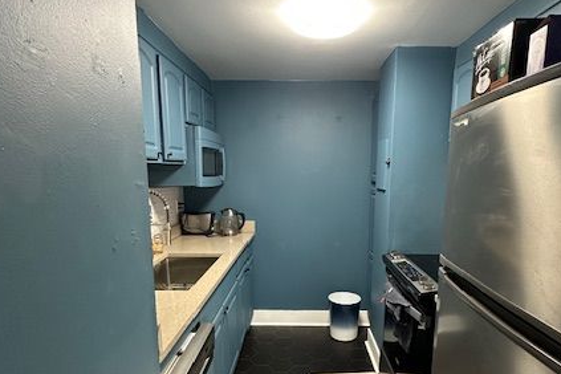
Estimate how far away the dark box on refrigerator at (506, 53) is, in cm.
105.9
